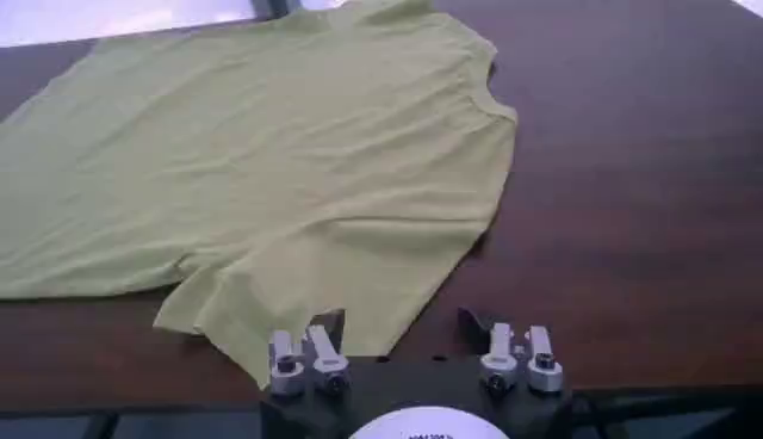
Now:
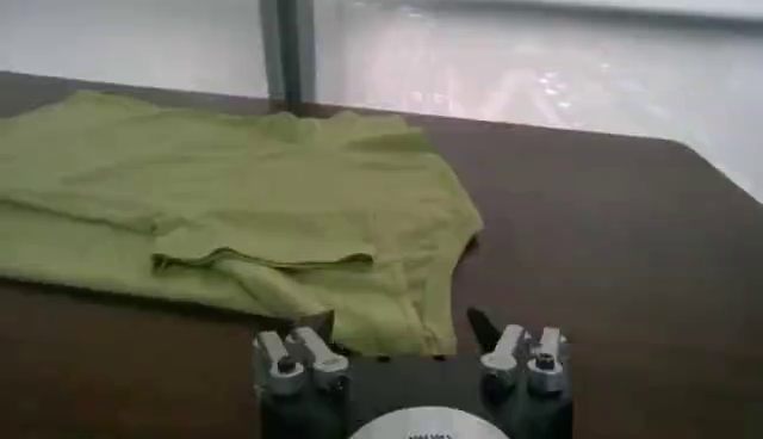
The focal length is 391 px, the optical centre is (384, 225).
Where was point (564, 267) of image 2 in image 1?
[577, 107]
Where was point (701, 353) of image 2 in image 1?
[701, 146]
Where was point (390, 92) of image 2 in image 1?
out of view
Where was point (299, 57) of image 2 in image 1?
out of view
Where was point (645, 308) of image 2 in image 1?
[651, 123]
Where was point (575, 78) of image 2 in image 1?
out of view
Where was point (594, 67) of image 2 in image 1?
out of view
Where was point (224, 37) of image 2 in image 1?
out of view
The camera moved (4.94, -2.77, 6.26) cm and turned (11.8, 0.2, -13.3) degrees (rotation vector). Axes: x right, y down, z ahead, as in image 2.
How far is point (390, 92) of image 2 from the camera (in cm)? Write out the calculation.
Same point in image 1: out of view, so can't triangulate
Depth by eye ~ 77.8 cm
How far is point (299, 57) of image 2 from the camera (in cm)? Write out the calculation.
Same point in image 1: out of view, so can't triangulate
Depth by eye ~ 75.5 cm
